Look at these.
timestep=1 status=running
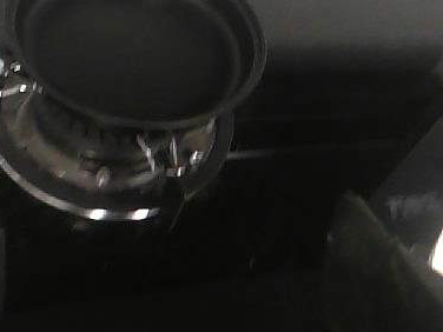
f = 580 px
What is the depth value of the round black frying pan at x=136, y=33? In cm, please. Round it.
39 cm.
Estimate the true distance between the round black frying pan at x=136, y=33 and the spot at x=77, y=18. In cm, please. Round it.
4 cm.
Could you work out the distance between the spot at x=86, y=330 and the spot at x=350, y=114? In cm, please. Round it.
28 cm.
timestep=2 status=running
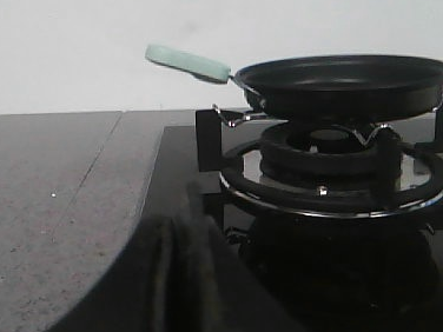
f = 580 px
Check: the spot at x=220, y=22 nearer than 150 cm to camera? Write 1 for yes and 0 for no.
1
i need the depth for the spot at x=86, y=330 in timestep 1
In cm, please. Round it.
34 cm.
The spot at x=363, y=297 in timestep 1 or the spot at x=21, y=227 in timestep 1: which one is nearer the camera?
The spot at x=363, y=297 in timestep 1.
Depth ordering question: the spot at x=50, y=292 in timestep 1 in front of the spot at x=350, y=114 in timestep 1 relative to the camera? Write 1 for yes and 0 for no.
1
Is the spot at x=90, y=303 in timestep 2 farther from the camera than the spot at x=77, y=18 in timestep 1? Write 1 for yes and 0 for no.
0
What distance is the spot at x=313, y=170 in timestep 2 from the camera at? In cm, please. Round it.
43 cm.
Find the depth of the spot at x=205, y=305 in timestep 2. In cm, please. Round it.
9 cm.
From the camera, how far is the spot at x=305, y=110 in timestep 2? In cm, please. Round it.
39 cm.
